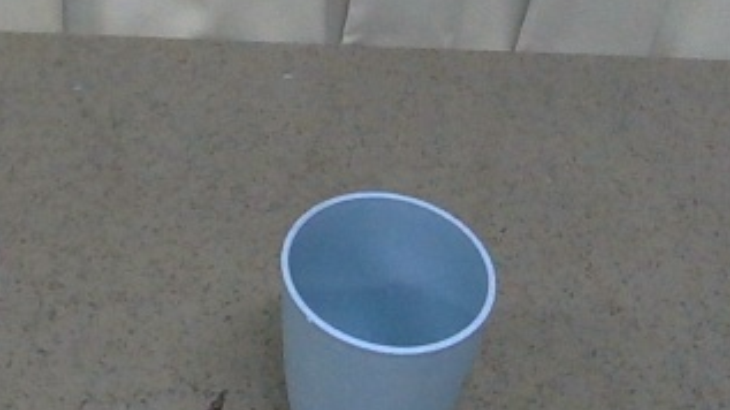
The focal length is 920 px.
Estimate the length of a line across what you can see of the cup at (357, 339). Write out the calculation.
True size ≈ 7.1 cm
Opposite edges: (284, 339), (480, 339)
Size in the image = 480 − 284 = 196 px
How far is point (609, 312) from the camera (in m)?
0.466
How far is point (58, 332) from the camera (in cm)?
43.5
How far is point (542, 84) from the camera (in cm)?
64.6
